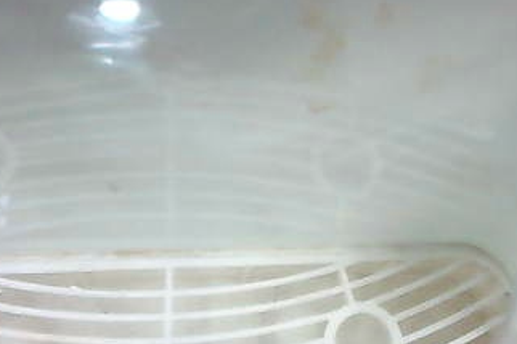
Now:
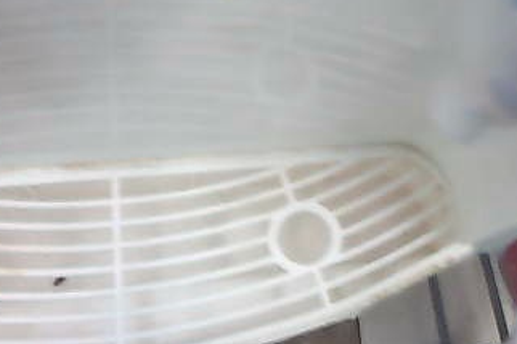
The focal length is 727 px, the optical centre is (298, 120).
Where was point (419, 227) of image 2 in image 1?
[484, 338]
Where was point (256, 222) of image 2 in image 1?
[312, 323]
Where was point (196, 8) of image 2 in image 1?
[279, 122]
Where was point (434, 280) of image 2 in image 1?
out of view
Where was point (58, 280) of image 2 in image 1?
out of view
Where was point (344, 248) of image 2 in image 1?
out of view
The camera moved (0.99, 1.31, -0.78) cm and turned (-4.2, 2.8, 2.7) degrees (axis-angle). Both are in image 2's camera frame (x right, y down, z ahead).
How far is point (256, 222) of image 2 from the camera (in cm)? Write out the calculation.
Match in image 1: (312, 323)
Lens distortion: small
Corrected for the turn = (312, 323) rotated by (4.2, -2.8, -2.7) degrees = (285, 267)
Parallax in y = 267 - 222 = 45 px
Pixels from centre = 267 - 120 = 147 px
Depth = (focal length * move down - pixels from centre * move ahead) / parallax = (727 * 1.31 - 147 * (-0.78)) / 45 = (952.37 - (-114.66)) / 45 = 1067.03 / 45 = 23.7 cm
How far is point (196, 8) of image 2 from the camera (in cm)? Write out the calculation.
Match in image 1: (279, 122)
Lens distortion: small
Corrected for the turn = (279, 122) rotated by (4.2, -2.8, -2.7) degrees = (242, 70)
Parallax in y = 70 - 8 = 62 px
Pixels from centre = 70 - 120 = -50 px
Depth = (focal length * move down - pixels from centre * move ahead) / parallax = (727 * 1.31 - (-50) * (-0.78)) / 62 = (952.37 - 39) / 62 = 913.37 / 62 = 14.7 cm
